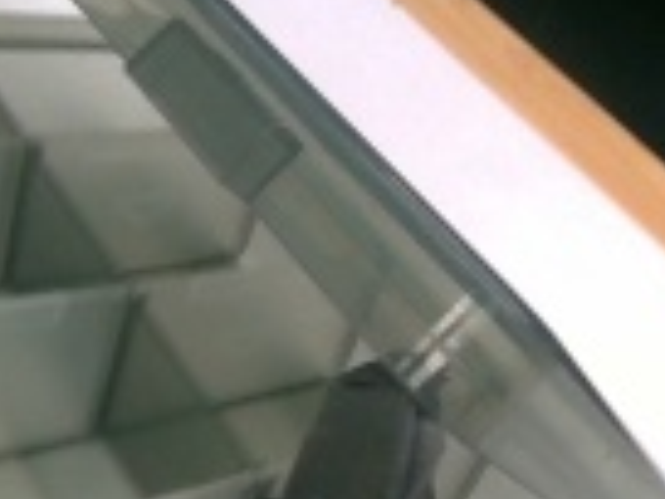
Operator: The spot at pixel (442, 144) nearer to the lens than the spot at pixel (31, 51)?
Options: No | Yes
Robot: No
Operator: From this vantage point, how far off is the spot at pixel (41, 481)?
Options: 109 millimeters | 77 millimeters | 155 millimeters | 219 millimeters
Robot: 219 millimeters
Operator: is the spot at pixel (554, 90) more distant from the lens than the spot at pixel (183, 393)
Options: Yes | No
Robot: Yes
